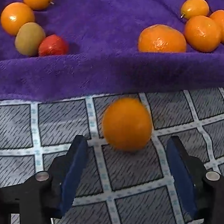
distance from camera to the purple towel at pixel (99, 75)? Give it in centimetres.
About 12.9 cm.
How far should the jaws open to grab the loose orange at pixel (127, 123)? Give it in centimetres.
About 3.2 cm.
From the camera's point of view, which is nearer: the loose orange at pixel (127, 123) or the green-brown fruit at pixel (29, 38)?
The loose orange.
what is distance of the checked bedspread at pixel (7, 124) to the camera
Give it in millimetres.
About 117 mm.
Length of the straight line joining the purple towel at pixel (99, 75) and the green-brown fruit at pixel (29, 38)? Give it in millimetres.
About 67 mm.
